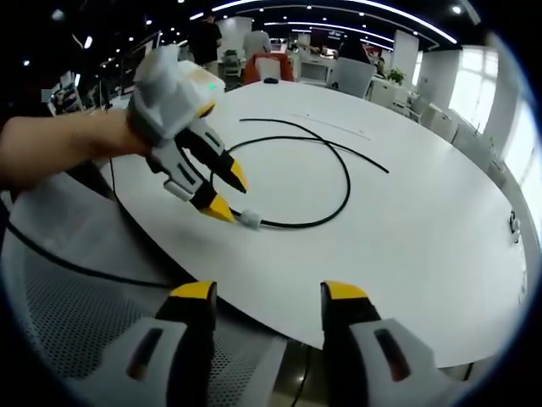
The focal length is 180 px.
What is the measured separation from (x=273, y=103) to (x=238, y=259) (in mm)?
653

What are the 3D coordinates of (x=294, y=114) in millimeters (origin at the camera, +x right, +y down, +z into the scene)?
(82, -319, 569)

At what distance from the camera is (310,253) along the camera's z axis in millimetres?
249

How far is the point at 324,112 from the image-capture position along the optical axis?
0.606 meters

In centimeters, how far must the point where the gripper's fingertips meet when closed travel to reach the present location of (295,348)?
12.1

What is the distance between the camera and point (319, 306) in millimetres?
200

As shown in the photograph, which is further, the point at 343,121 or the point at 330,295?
the point at 343,121

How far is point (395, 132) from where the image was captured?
0.553m

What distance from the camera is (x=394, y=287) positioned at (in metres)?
0.205

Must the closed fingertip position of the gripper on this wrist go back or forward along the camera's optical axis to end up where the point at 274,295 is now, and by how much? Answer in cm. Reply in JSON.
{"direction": "forward", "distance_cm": 8.5}

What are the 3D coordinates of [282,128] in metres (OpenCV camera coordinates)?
(0.034, -0.228, 0.495)

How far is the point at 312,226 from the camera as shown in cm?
27.9

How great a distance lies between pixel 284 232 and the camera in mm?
273

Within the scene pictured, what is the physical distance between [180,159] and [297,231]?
0.641ft

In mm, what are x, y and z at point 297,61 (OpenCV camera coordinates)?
(380, -2039, 1908)

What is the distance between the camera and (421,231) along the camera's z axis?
26.5cm

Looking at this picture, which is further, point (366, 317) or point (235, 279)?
point (235, 279)

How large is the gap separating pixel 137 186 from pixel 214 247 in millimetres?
274

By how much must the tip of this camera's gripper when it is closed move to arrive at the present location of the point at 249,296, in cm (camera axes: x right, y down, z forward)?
(-3.2, 5.6, 8.4)

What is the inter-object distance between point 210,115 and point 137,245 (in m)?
0.522

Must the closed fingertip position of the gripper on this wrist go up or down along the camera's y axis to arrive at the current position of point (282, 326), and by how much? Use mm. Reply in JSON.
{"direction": "down", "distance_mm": 87}

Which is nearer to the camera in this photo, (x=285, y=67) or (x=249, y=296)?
(x=249, y=296)

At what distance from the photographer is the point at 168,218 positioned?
0.286 metres

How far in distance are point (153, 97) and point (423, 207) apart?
0.499 meters

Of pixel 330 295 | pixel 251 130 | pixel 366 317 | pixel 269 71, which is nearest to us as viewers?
pixel 366 317

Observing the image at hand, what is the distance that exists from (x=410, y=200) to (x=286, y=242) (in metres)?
0.308

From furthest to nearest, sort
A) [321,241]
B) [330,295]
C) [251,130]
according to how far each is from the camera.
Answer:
1. [251,130]
2. [321,241]
3. [330,295]
